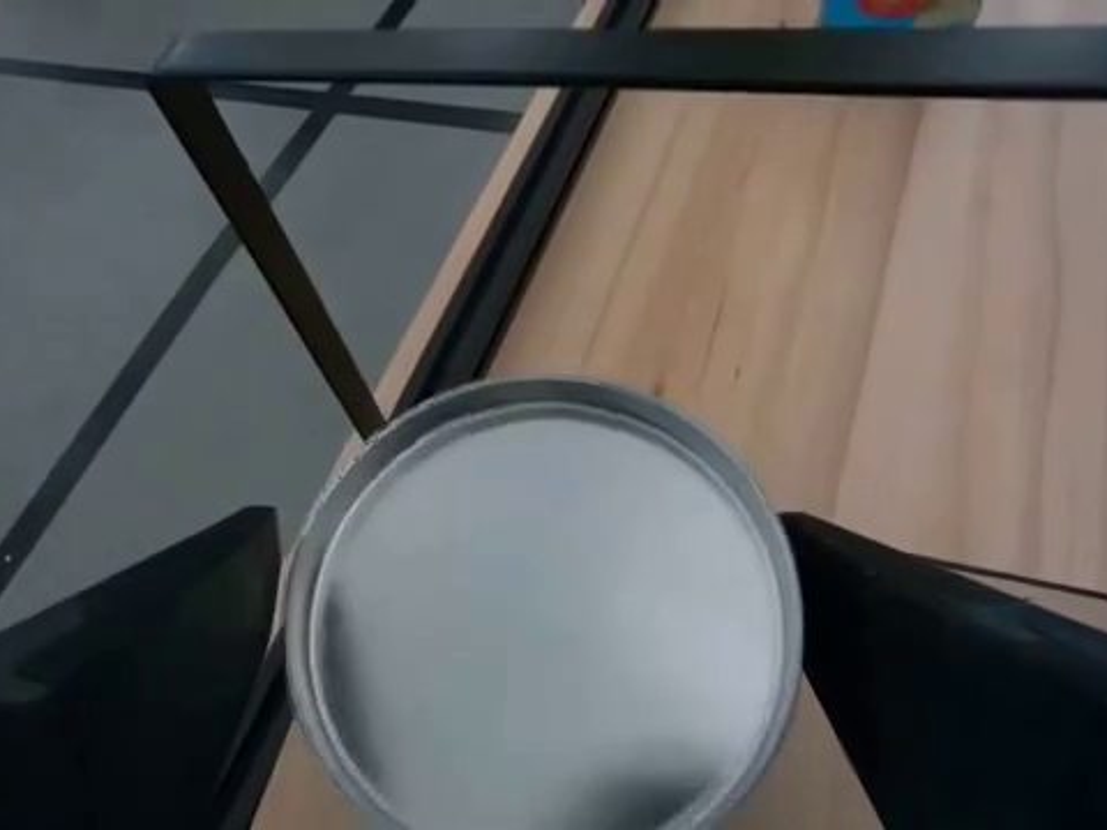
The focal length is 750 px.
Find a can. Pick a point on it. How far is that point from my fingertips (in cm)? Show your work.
Where the fingertips would meet: pixel (544, 553), depth: about 11.0 cm
Can: pixel (545, 614), depth: about 9.0 cm
Ahead = object depth - fingertip depth = 9.0 - 11.0 = -2.0 cm
Right of the fingertips: about -0.2 cm
Down from the fingertips: about 0.4 cm
Straight-line distance = sqrt(ahead^2 + right^2 + down^2) = sqrt((-2.0)^2 + (-0.2)^2 + 0.4^2) = 2.0 cm
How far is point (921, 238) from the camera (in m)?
0.285
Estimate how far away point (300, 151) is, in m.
1.818
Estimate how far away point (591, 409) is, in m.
0.099
